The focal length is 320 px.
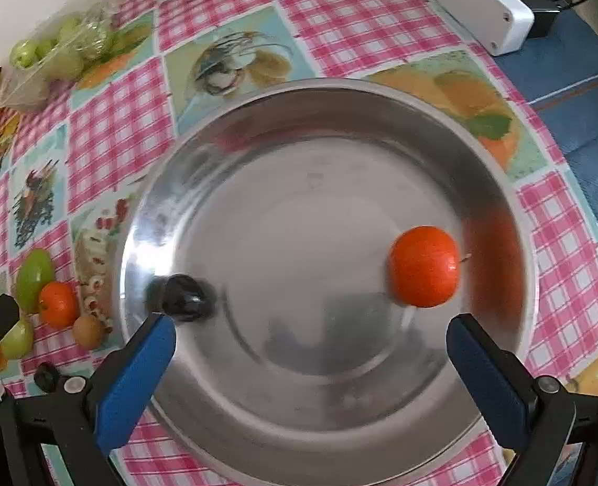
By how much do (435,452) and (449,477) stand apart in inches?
1.77

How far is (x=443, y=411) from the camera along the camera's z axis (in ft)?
0.46

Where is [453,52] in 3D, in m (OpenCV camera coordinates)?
(0.120, -0.148, 0.198)

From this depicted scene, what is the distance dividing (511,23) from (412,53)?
86mm

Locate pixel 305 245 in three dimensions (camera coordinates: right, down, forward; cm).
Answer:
(0.4, 0.2, 18.8)

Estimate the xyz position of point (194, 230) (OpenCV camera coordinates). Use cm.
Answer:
(-6.7, -0.7, 20.0)

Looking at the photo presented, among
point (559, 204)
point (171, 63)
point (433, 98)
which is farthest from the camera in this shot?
point (171, 63)

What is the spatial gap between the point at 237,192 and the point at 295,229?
0.149 ft

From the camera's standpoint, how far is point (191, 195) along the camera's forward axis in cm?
19.7

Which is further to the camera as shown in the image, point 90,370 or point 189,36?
point 189,36

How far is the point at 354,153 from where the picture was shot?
0.627 ft

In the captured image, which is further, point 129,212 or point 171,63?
point 171,63

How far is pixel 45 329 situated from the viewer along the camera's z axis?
0.21 m

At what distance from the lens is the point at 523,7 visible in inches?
5.77

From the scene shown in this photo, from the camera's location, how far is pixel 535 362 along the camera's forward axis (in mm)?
144

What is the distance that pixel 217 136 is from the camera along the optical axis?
0.612 ft

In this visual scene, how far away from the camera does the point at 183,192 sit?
19.3 cm

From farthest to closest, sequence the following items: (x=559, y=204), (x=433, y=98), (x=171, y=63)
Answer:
(x=171, y=63) → (x=433, y=98) → (x=559, y=204)

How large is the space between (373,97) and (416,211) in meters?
0.07

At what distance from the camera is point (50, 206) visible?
0.789ft

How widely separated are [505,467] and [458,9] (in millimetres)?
343

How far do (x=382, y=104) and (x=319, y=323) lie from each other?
0.13 m

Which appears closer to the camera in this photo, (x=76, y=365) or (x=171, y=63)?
(x=76, y=365)
